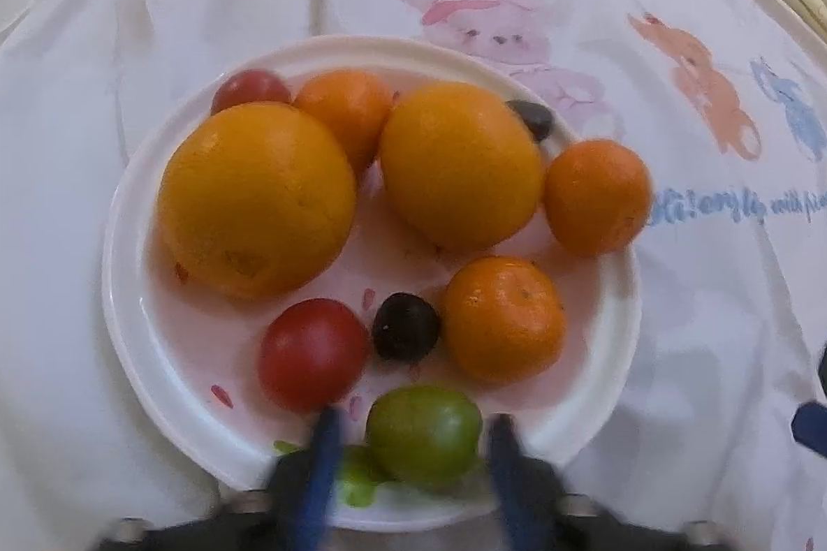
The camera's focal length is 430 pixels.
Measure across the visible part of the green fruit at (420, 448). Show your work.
Physical size ≈ 2.9 cm
Opposite edges: (415, 486), (430, 383)
Size in the image = √((430 - 415)² + (486 - 383)²) = 104 px
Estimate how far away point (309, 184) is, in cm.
11.1
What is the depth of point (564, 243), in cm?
15.3
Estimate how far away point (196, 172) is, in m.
0.10
